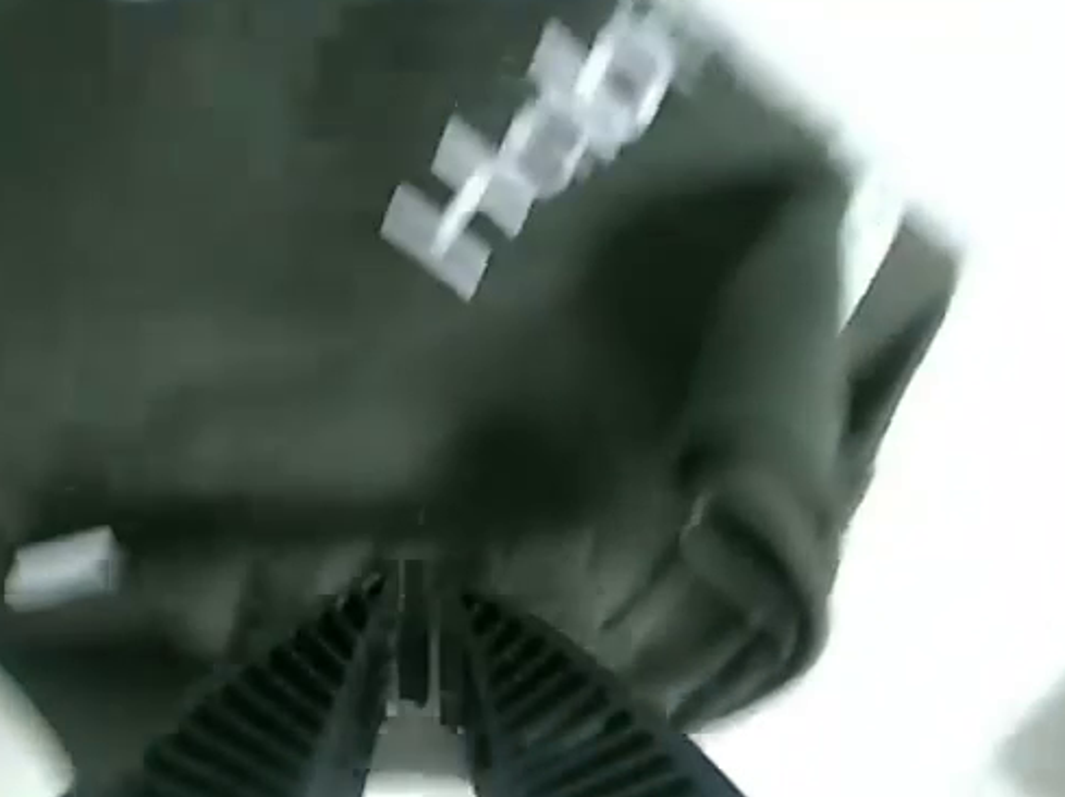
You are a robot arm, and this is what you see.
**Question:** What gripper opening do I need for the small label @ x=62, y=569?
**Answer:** Roughly 1.2 centimetres.

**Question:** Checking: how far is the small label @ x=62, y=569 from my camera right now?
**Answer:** Roughly 18.4 centimetres from the viewpoint.

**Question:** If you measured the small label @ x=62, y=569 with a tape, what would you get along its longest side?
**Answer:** About 2.2 centimetres.

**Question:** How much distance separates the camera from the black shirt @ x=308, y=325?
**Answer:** Its depth is about 17.7 centimetres.

